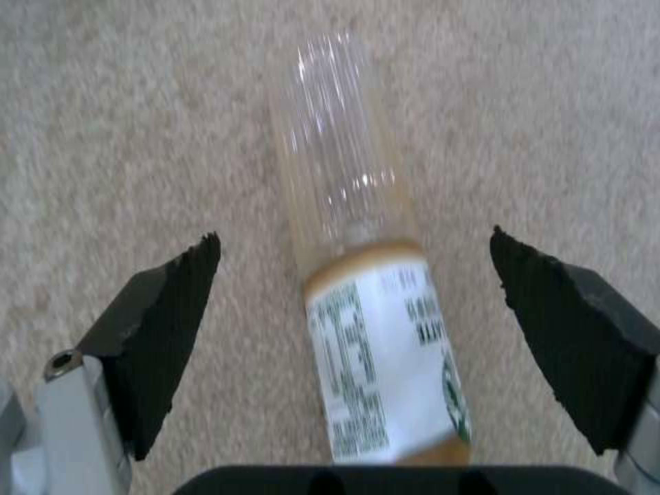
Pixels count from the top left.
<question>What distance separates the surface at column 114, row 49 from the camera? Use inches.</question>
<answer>7.7 inches.</answer>
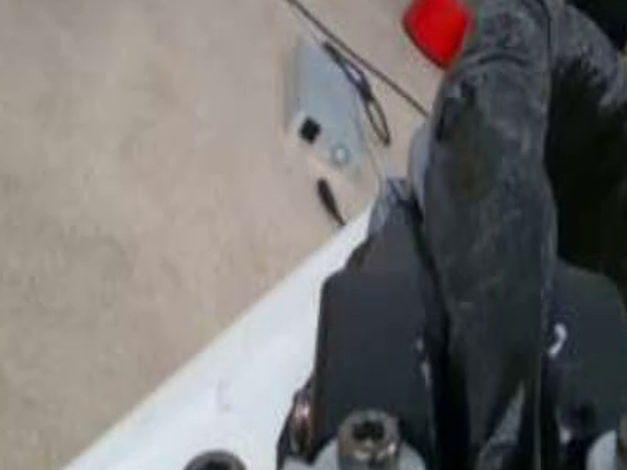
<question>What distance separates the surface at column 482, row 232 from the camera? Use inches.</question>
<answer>4.0 inches.</answer>
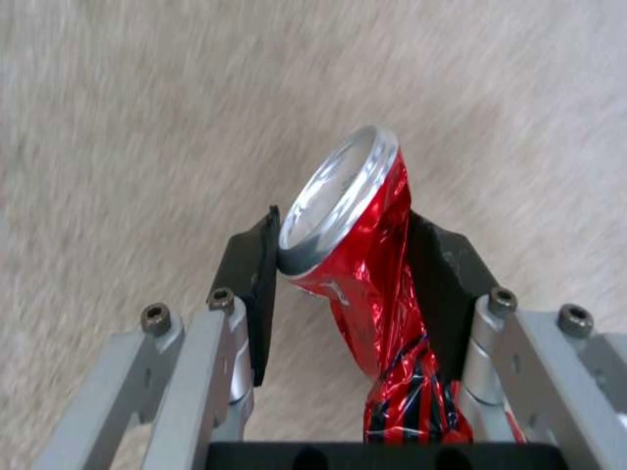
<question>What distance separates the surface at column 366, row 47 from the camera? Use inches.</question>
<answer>9.3 inches.</answer>
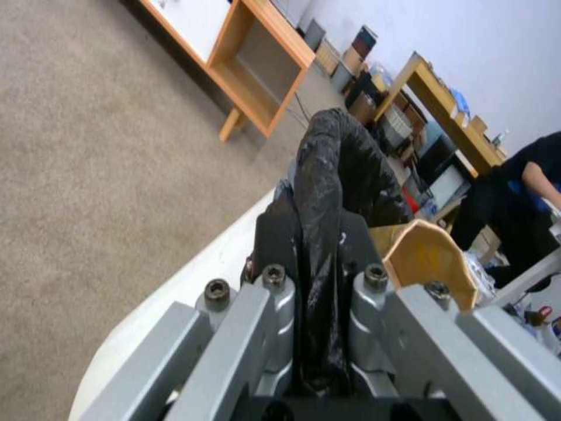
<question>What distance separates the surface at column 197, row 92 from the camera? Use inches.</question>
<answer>48.6 inches.</answer>
